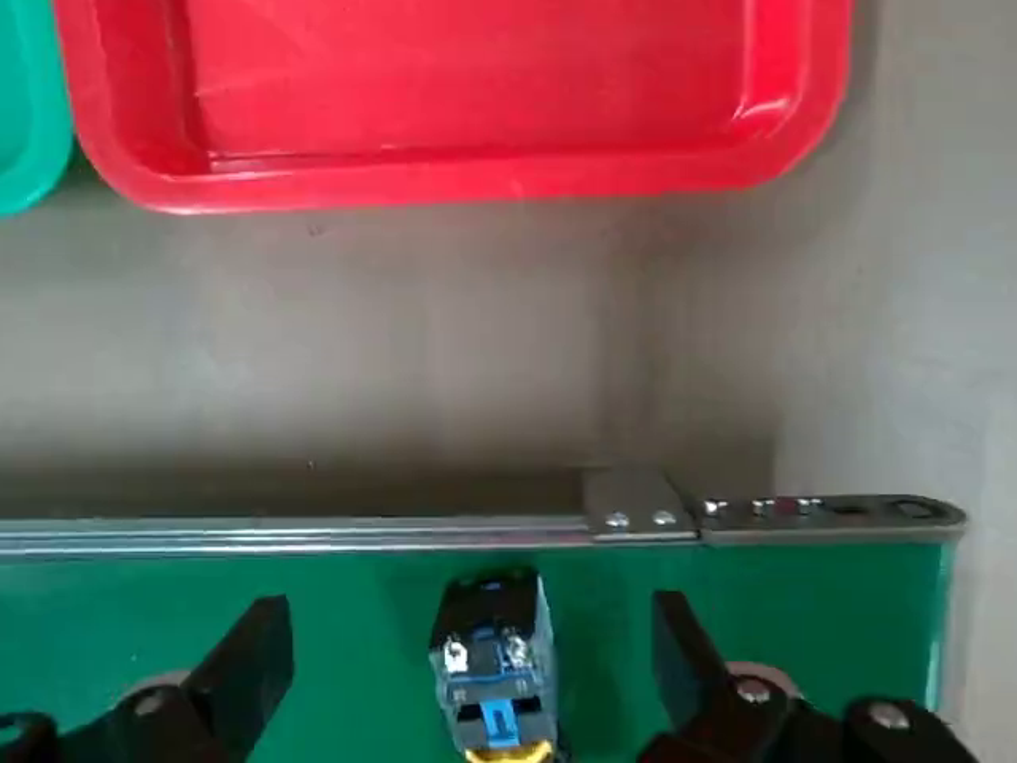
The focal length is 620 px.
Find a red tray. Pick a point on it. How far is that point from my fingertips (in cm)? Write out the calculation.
Where the fingertips would meet: pixel (476, 600), depth ≈ 15.6 cm
Red tray: pixel (216, 104), depth ≈ 23.8 cm
Forward = object depth − fingertip depth = 23.8 − 15.6 = 8.2 cm
Right of the fingertips ≈ -10.6 cm
Down from the fingertips ≈ -16.4 cm
Distance = √(forward² + right² + down²) = √(8.2² + (-10.6)² + (-16.4)²) = 21.2 cm
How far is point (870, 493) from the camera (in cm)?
25.3
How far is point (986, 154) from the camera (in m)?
0.227
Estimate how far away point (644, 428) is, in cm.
25.3
